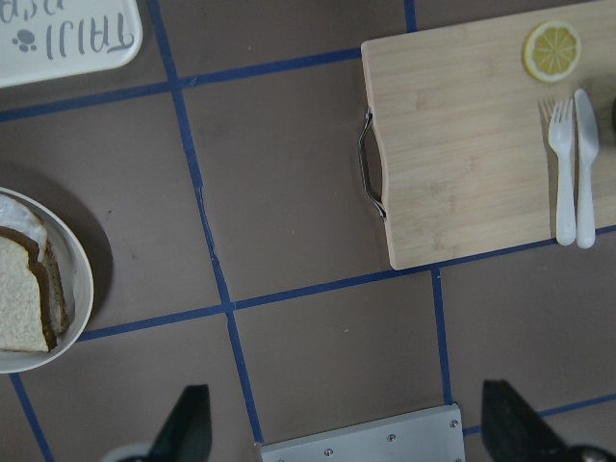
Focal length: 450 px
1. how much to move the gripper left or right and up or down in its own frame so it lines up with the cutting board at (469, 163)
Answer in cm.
15.2 centimeters right; 9.4 centimeters up
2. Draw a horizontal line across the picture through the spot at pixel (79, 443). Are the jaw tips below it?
no
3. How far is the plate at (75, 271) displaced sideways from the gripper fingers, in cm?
25.5 centimeters left
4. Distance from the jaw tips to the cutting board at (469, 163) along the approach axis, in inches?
12.5 inches
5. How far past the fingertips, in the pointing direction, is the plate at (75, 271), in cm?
30.2 centimeters
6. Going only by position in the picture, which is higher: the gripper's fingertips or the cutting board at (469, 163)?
the cutting board at (469, 163)
